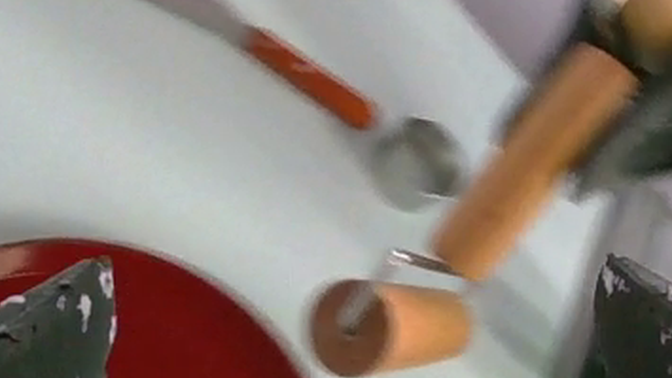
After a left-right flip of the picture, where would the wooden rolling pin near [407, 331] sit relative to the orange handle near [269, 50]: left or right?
Left
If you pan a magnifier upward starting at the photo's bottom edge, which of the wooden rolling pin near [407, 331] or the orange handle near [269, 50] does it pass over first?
The wooden rolling pin
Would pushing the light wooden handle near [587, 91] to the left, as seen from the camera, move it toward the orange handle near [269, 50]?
Yes
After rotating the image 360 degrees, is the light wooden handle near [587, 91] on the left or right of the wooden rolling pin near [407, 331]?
Right
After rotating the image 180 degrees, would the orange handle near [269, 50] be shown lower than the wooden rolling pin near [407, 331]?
Yes
